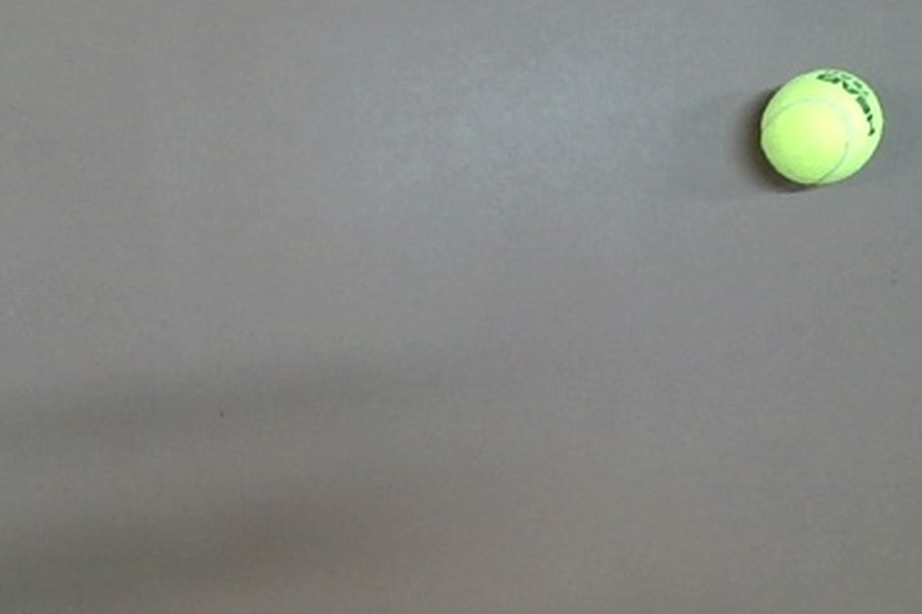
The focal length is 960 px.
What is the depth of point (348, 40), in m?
0.600
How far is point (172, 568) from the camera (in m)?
0.660
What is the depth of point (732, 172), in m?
0.608
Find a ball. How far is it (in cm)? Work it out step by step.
Position in the image: (824, 122)
Opposite edges: (822, 70), (822, 184)
Size in the image = 184 - 70 = 114 px
Real size: about 6.5 cm
Depth = focal length * real size / size in the image = 960 * 6.5 / 114 = 54.7 cm
